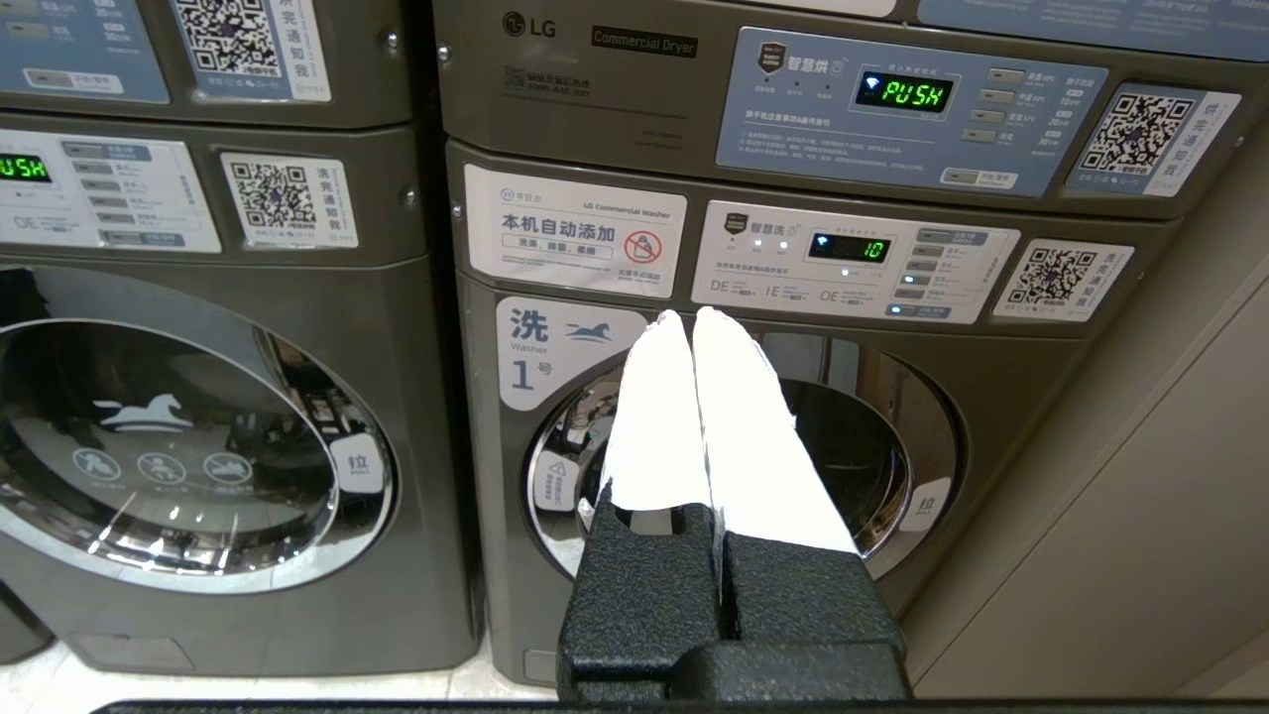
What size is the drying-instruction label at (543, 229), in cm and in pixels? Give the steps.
Physical size: about 18.7 cm
Edge pixels: (468, 218), (678, 249)
Size in the image = sqrt((678 - 468)^2 + (249 - 218)^2) = 212 px
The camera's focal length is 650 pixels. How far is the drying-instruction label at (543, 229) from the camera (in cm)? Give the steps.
Depth = focal length * physical size / size in the image = 650 * 18.7 / 212 = 57.3 cm
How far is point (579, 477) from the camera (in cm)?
77.1
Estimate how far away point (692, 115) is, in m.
0.494
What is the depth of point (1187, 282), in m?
0.643
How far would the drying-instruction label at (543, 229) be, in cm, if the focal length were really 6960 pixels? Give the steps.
Depth = focal length * physical size / size in the image = 6960 * 18.7 / 212 = 613.9 cm
